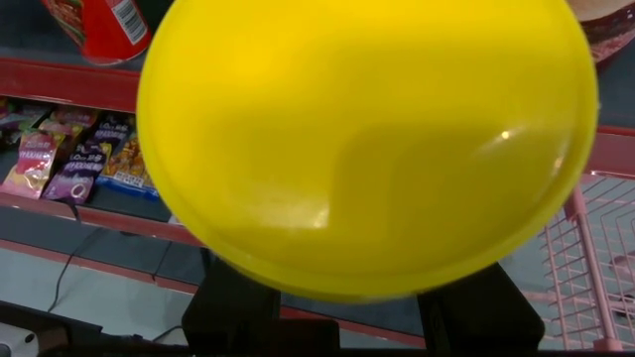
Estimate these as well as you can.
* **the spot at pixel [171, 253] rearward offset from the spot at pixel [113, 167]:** 33.1cm
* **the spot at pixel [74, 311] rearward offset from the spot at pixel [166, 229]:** 41.6cm
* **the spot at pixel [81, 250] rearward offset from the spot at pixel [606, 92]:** 84.0cm
